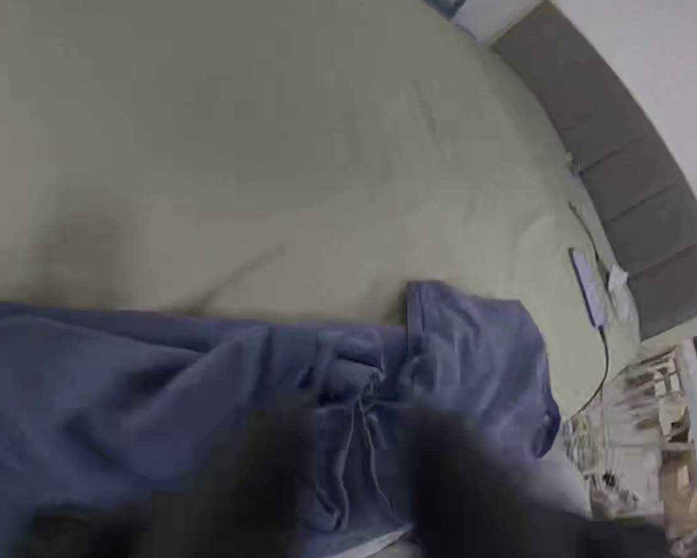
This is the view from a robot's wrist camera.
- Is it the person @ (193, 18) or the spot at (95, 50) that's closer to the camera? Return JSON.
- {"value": null}
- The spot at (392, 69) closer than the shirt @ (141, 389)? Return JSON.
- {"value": false}
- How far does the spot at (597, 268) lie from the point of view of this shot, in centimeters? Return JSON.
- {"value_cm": 71.5}
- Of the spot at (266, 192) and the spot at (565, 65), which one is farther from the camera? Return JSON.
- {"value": "spot at (565, 65)"}
